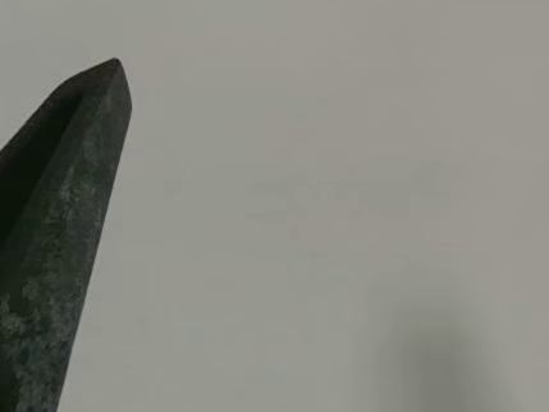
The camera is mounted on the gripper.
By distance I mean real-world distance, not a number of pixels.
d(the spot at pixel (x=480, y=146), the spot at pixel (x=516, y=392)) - 8.1cm.
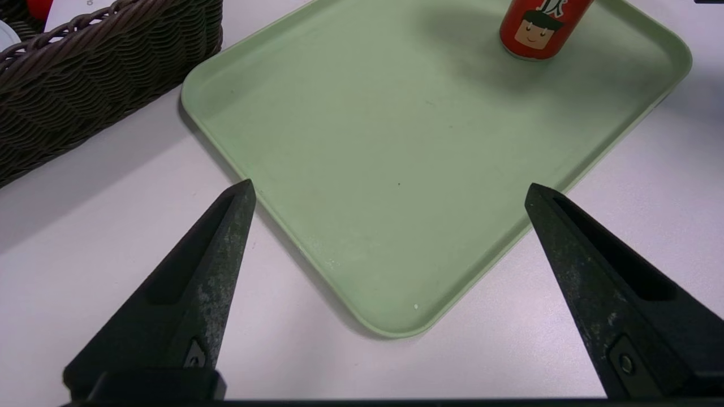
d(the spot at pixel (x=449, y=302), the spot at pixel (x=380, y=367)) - 6.1cm.
